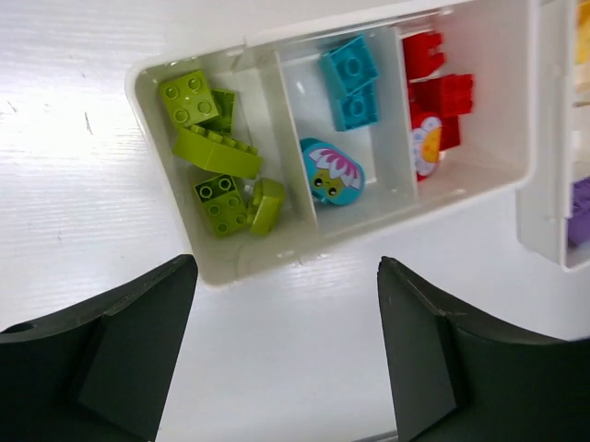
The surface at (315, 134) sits 31.3 centimetres from the camera.
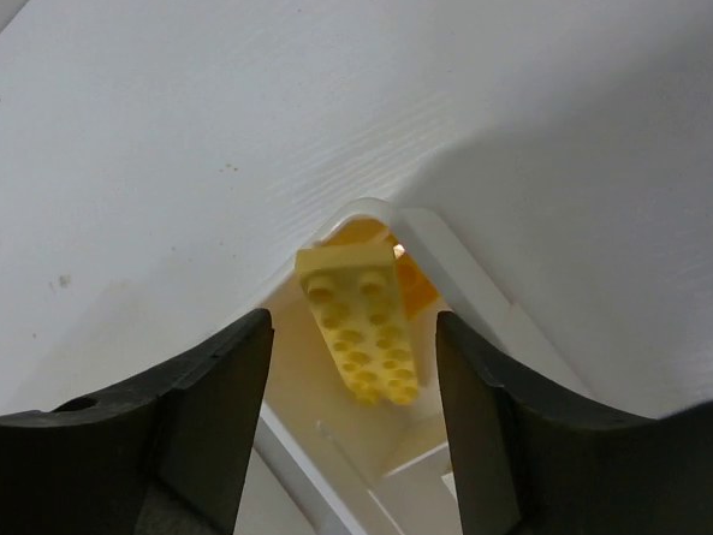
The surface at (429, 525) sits 20.4 centimetres from the camera.
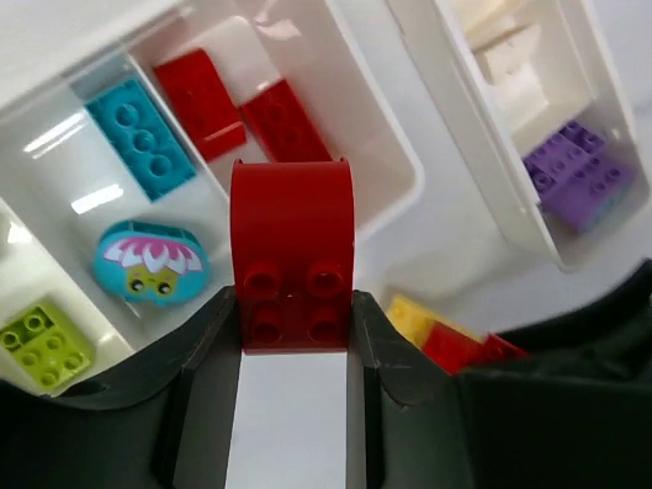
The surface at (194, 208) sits 30.3 centimetres from the camera.
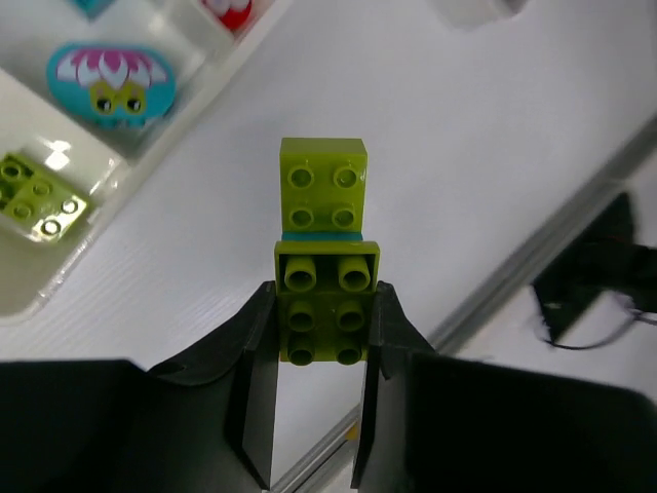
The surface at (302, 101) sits 30.5 centimetres from the camera.
